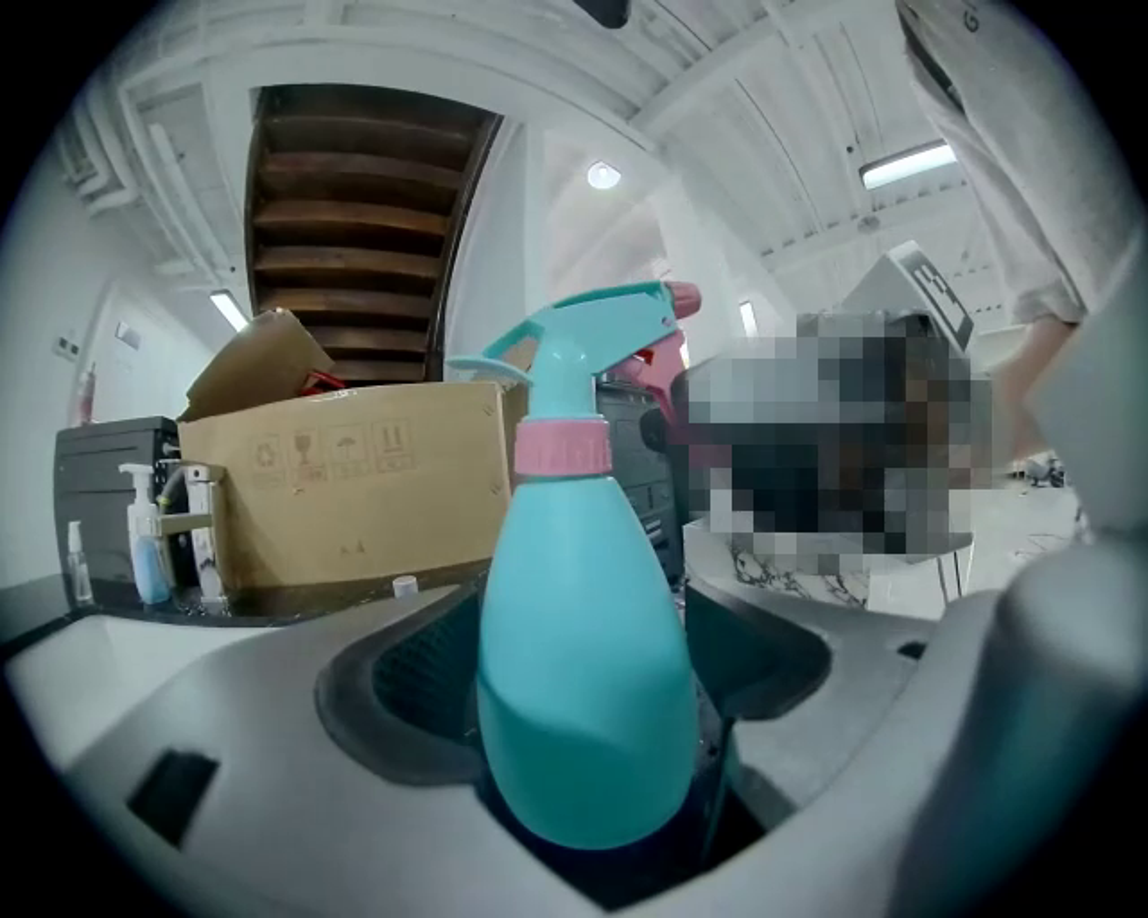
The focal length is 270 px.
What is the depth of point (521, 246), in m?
0.766
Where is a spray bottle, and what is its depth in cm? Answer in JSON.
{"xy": [583, 664], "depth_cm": 5.3}
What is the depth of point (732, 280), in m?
1.185
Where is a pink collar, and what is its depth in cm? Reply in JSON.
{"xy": [564, 445], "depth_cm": 7.3}
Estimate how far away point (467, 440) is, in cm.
38.1
